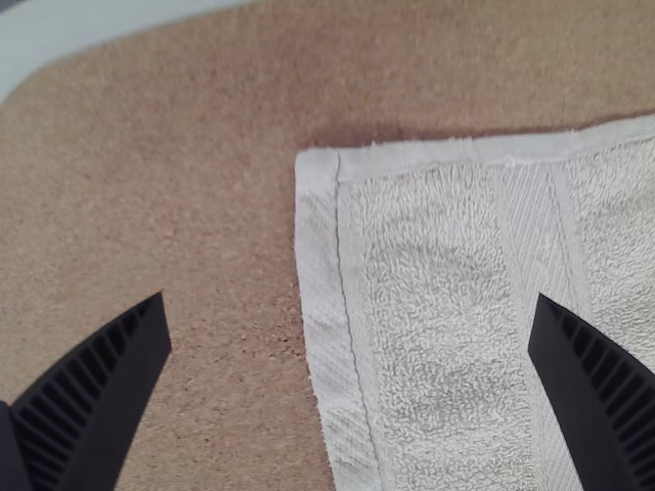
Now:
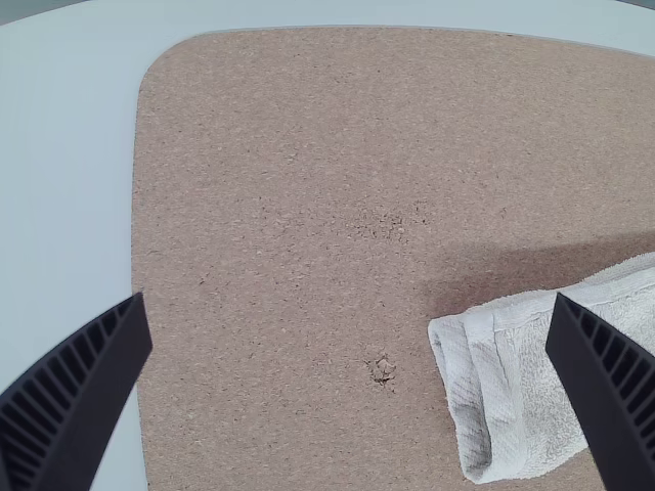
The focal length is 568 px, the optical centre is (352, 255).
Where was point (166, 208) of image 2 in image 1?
[24, 339]
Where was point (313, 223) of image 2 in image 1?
[215, 344]
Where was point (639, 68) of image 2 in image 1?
out of view
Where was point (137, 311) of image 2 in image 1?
on the gripper
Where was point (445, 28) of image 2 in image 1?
out of view
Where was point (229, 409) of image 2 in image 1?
out of view
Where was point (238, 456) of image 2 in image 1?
out of view
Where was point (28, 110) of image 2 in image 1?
out of view
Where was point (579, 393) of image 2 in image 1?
on the gripper
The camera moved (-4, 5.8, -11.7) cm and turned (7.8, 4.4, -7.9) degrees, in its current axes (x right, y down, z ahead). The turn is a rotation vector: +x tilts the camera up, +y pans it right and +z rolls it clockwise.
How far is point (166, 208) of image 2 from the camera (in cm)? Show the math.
Same point in image 1: (24, 339)
Lens distortion: too large to triangulate
Estimated depth: about 26.9 cm
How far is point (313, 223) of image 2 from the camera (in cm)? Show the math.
Same point in image 1: (215, 344)
Lens distortion: small
Corrected for the turn = (215, 344) rotated by (-7.8, -4.4, 7.9) degrees = (146, 404)
Parallax in y = 404 - 223 = 181 px
Pixels from centre = 404 - 255 = 149 px
Depth = (focal length * move down - pixels from centre * move ahead) / parallax = (568 * 5.8 - 149 * (-11.7)) / 181 = (3294.4 - (-1743.3)) / 181 = 5037.7 / 181 = 27.8 cm
